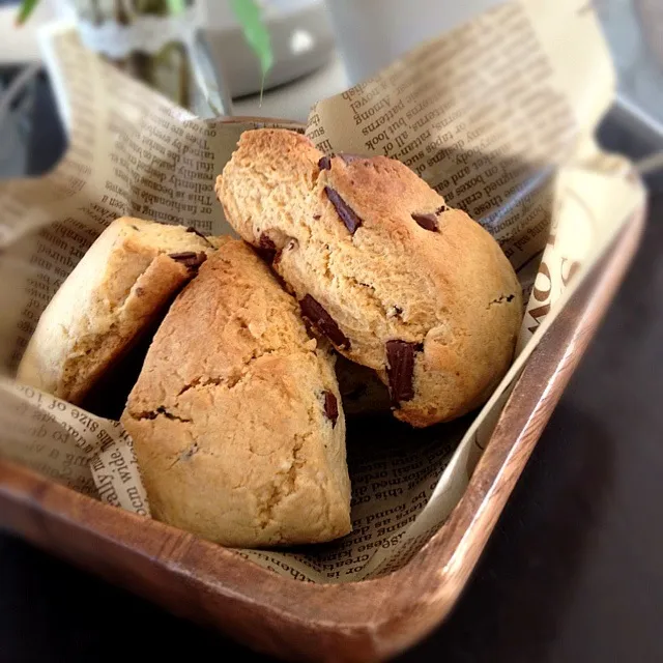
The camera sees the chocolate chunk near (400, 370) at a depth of 28.2 cm.
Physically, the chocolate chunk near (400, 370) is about 1.7 cm in length.
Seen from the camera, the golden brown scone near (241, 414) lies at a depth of 27.3 cm.
